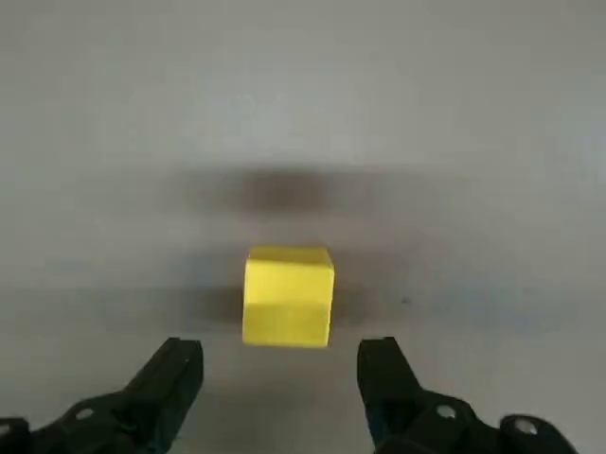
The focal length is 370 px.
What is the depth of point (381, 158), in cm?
24.1
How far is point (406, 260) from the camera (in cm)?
25.5
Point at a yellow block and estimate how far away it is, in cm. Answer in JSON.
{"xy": [289, 281], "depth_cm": 20.5}
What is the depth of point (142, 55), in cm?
22.1
